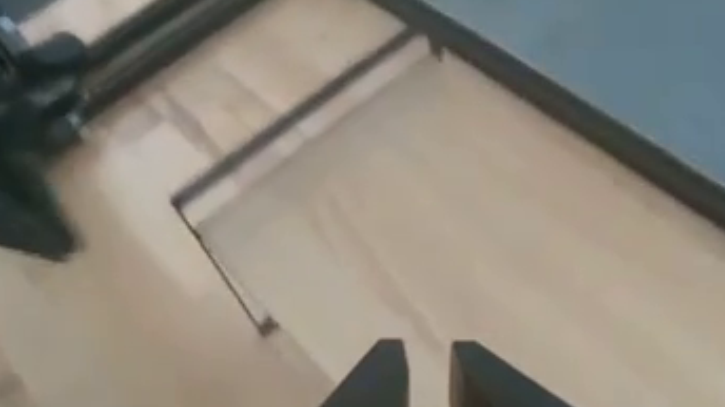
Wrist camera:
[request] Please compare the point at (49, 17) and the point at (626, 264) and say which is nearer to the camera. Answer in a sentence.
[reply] Of the point at (49, 17) and the point at (626, 264), nearest the camera position is the point at (626, 264).
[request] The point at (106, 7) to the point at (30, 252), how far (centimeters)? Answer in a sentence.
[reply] The real-world distance between the point at (106, 7) and the point at (30, 252) is approximately 51 centimeters.
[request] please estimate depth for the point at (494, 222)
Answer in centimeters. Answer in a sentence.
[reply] The point at (494, 222) has a depth from the camera of 39 centimeters.
